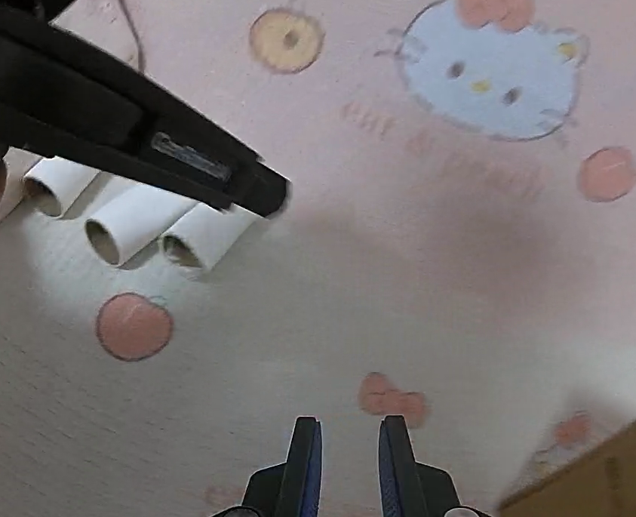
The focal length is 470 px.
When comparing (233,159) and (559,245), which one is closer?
(233,159)

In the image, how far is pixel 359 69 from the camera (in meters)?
0.410

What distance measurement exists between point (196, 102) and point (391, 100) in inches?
7.56

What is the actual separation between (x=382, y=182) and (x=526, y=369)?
0.745 ft

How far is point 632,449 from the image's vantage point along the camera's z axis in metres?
0.198

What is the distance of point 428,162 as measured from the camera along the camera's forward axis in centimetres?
44.0

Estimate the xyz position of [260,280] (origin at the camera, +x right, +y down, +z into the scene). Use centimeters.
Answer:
(-4.6, 1.7, 37.0)

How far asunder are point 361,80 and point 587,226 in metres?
0.290

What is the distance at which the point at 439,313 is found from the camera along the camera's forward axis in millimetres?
405

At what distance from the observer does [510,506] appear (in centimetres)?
28.3

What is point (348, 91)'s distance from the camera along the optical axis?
16.50 inches

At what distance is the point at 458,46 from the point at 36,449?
1.528ft

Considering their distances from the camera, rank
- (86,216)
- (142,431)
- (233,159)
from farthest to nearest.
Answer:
1. (86,216)
2. (142,431)
3. (233,159)

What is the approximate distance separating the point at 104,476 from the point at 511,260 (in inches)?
17.04

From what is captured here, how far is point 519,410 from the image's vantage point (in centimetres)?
36.1

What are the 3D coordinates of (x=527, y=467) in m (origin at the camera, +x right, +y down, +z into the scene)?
(0.172, 0.169, 0.325)

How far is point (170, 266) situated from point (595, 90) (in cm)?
42.9

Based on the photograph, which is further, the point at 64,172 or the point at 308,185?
the point at 308,185

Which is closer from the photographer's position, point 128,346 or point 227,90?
point 128,346

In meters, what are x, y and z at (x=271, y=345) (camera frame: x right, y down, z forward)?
(-0.035, 0.063, 0.336)

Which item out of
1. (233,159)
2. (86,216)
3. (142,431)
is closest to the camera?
(233,159)

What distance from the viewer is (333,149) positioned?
0.439 metres

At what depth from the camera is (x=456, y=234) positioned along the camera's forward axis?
18.15 inches
